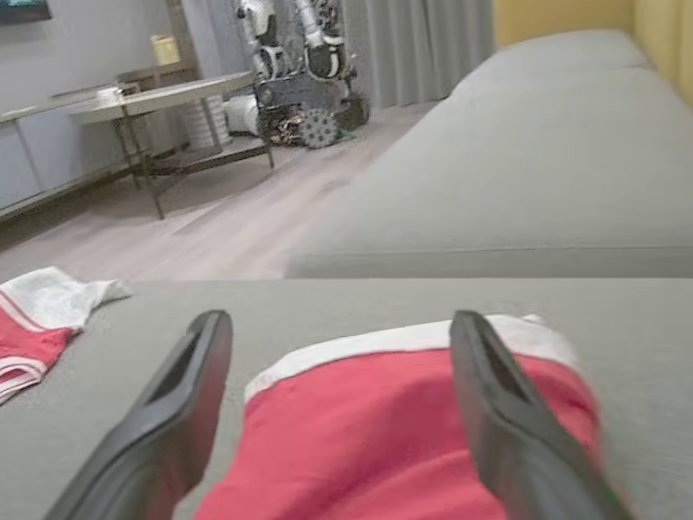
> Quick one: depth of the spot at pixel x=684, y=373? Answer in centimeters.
Approx. 29.5 cm.
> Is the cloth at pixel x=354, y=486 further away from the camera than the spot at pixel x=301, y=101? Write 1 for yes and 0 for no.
0
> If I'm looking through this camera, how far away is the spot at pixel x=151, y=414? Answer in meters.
Approx. 0.081 m.
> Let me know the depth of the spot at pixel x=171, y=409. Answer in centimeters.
Approx. 8.1 cm.
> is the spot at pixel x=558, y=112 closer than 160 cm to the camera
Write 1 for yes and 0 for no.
1
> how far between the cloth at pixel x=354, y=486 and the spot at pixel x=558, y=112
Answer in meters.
Approx. 0.942 m.
